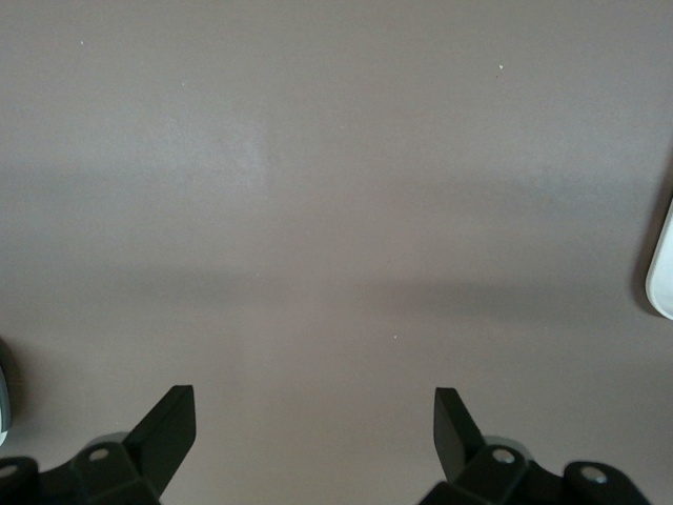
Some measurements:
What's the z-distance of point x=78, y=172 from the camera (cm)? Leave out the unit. 35.7
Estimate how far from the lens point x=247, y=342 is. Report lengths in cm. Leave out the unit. 38.2
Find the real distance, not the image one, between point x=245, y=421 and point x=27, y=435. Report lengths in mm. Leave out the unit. 230
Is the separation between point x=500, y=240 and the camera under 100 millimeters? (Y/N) N
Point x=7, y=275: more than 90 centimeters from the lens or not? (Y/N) N
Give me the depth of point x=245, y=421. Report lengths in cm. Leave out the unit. 39.9
